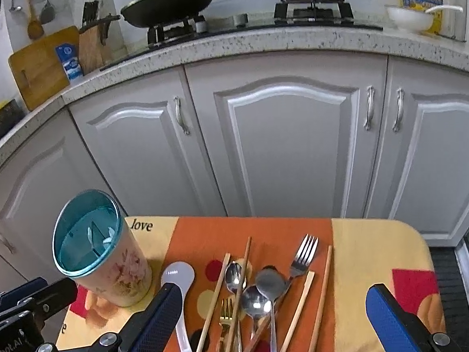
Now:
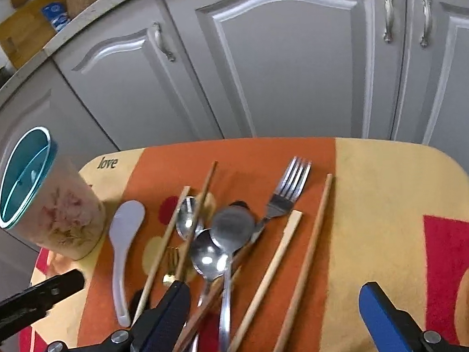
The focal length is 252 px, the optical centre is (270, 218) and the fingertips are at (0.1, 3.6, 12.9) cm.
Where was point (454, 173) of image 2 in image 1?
[412, 238]
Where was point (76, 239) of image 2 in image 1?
[132, 290]
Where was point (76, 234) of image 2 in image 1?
[133, 286]
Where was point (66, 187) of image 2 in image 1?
[131, 248]
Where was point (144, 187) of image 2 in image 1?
[185, 250]
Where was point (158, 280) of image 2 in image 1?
[214, 322]
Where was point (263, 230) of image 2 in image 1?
[290, 285]
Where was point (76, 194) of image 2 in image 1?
[136, 254]
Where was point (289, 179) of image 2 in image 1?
[303, 250]
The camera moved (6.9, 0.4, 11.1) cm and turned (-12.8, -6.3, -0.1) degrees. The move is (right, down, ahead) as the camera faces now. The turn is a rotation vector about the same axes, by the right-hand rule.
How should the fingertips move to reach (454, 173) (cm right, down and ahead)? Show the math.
Same point in image 1: (412, 238)
Lens distortion: too large to triangulate
Depth by eye ≈ 21.2 cm
Right of the camera ≈ 19.6 cm
Down from the camera ≈ -4.8 cm
Offset = (right, down, depth) - fingertips = (19.6, -4.8, 21.2) - (0.1, 3.6, 12.9) = (19.5, -8.4, 8.3) cm
Between the fingers? no
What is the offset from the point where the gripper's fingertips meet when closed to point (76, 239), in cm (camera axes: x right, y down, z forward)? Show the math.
Same point in image 1: (132, 290)
Lens distortion: too large to triangulate
Depth by eye ≈ 22.8 cm
Right of the camera ≈ -22.6 cm
Down from the camera ≈ 2.4 cm
Offset = (right, down, depth) - fingertips = (-22.6, 2.4, 22.8) - (0.1, 3.6, 12.9) = (-22.7, -1.2, 9.9) cm
Between the fingers? no
